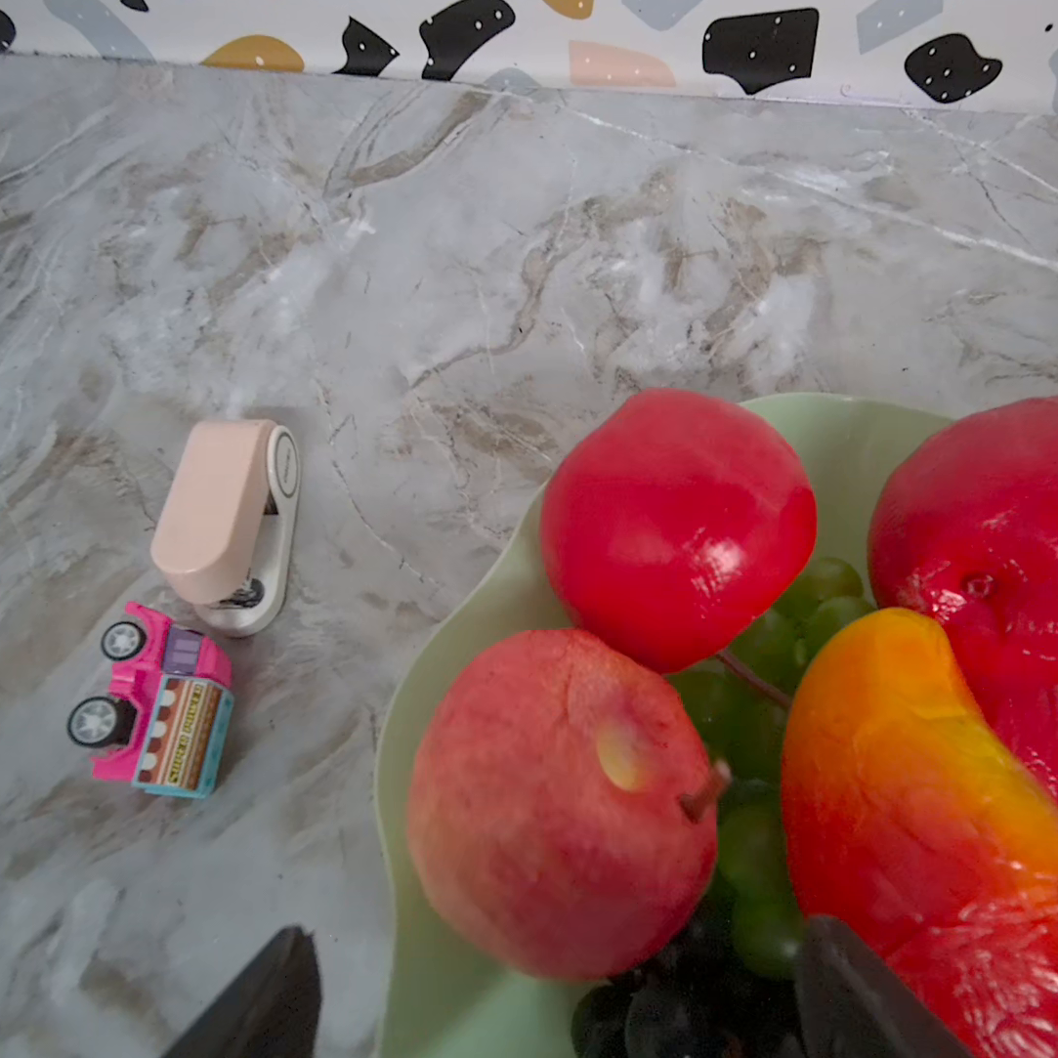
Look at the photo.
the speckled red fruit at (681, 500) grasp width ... 55 mm
